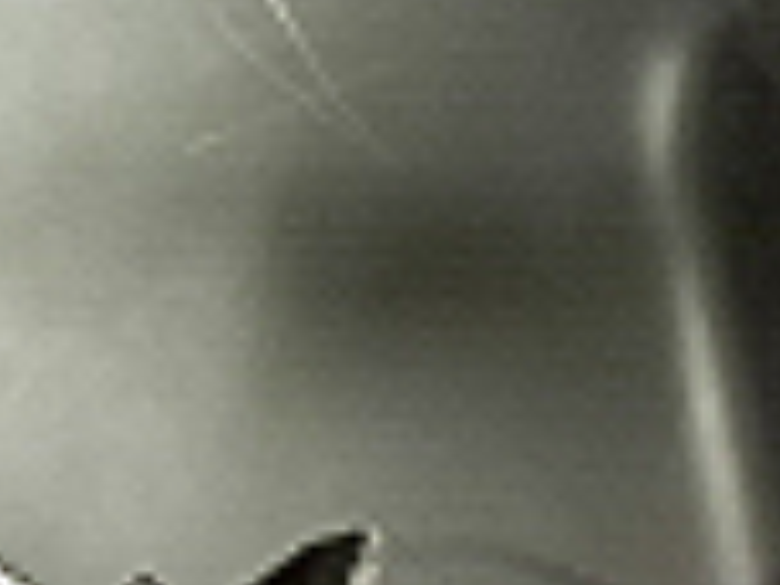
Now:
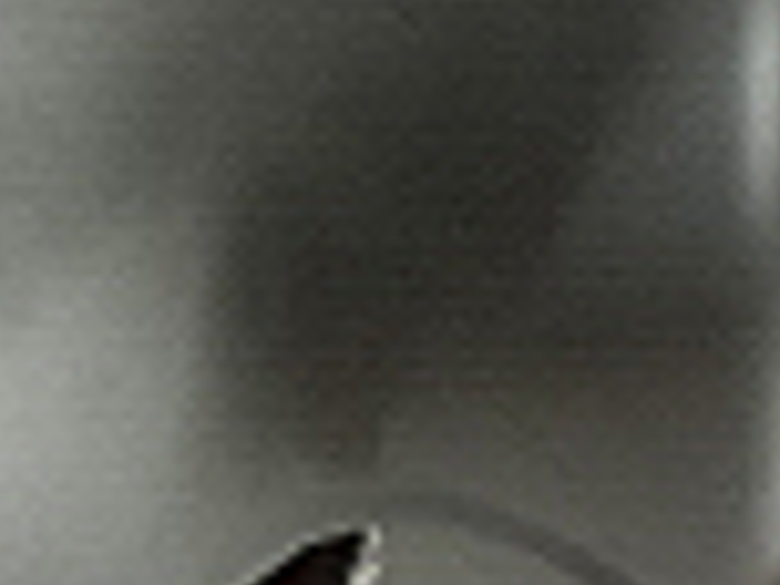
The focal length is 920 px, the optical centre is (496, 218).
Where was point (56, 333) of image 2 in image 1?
[202, 396]
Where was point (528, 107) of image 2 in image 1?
[503, 223]
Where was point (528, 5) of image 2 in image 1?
[497, 156]
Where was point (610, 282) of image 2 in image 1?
[570, 338]
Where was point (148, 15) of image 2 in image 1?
[253, 186]
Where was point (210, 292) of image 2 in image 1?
[299, 362]
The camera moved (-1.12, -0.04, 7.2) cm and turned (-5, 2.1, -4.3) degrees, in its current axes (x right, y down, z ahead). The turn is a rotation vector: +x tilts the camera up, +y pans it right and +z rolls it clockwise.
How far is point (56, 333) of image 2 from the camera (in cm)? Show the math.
In image 1: (202, 396)
Lens distortion: small
Corrected for the turn = (202, 396) rotated by (5, -2.1, 4.3) degrees = (159, 292)
Parallax in x = 159 - 56 = 103 px
Pixels from centre = 159 - 496 = -337 px
Depth = (focal length * move right - pixels from centre * move ahead) / parallax = (920 * (-1.12) - (-337) * 7.2) / 103 = (-1030.4 - (-2426.4)) / 103 = 1396 / 103 = 13.6 cm
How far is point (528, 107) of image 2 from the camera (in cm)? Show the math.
In image 1: (503, 223)
Lens distortion: small
Corrected for the turn = (503, 223) rotated by (5, -2.1, 4.3) degrees = (472, 142)
Parallax in x = 472 - 528 = -56 px
Pixels from centre = 472 - 496 = -24 px
Depth = (focal length * move right - pixels from centre * move ahead) / parallax = (920 * (-1.12) - (-24) * 7.2) / (-56) = (-1030.4 - (-172.8)) / (-56) = -857.6 / (-56) = 15.3 cm
